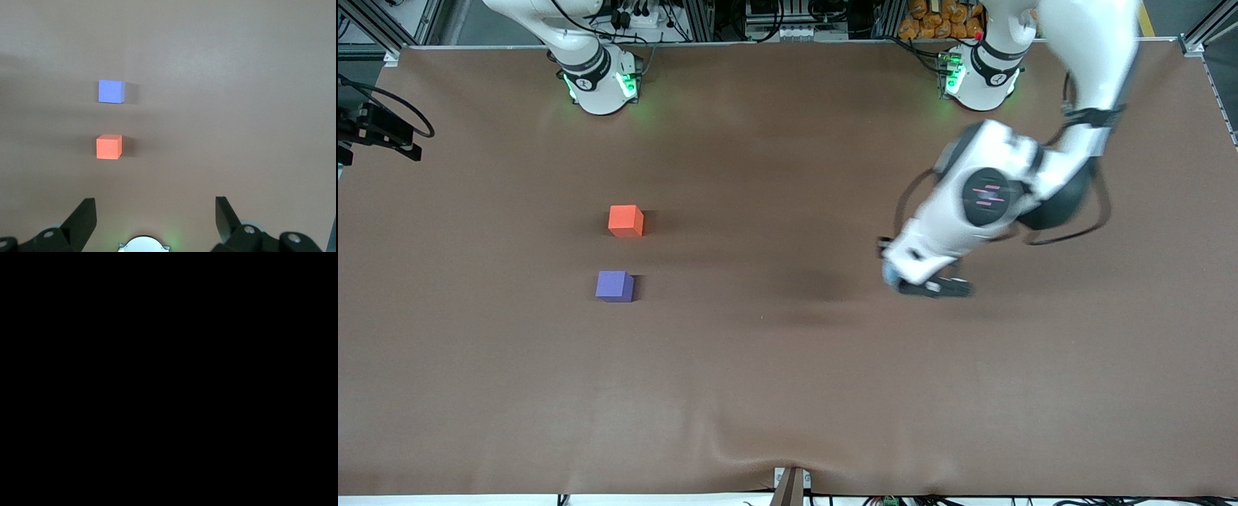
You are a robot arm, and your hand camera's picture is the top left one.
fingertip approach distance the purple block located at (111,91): 0.410 metres
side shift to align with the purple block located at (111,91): left by 0.144 metres
